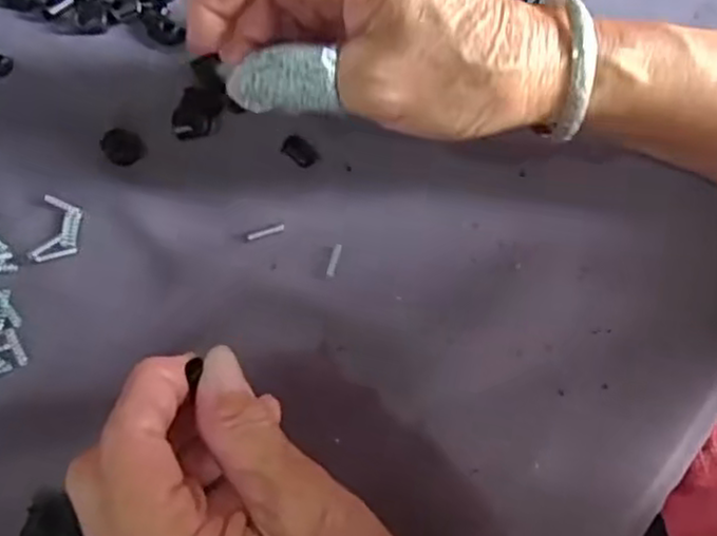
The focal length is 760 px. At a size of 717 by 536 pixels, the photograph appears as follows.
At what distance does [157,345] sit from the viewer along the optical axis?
29.3cm

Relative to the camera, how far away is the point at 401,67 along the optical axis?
25.6cm

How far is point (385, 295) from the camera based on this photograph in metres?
0.301

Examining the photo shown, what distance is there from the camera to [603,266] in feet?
0.985

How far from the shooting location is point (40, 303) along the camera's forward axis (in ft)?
0.987

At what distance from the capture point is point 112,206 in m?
0.320

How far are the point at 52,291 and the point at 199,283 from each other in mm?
57

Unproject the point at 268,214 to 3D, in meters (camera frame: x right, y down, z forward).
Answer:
(-0.037, -0.022, 0.318)

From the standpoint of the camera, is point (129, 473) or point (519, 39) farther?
point (519, 39)

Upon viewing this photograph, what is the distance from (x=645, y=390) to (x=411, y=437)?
0.091 m

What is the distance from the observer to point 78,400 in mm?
281

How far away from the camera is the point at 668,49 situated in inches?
10.43

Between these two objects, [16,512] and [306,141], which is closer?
[16,512]

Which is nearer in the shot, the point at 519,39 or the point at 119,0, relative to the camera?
the point at 519,39

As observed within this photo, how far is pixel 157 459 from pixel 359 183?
0.157 meters

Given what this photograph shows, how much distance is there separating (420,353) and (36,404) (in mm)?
141

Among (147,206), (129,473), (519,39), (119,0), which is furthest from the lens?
(119,0)

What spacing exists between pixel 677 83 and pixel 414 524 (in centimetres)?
18.0

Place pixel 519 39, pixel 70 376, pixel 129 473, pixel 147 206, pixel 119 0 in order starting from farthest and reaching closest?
pixel 119 0 > pixel 147 206 > pixel 70 376 > pixel 519 39 > pixel 129 473

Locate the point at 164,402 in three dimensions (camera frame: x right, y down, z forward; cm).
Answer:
(-5.6, 3.9, 22.4)

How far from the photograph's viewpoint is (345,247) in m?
0.312

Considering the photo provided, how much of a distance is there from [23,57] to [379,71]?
191 millimetres

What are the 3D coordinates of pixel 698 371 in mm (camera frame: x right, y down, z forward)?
(130, 40, 285)
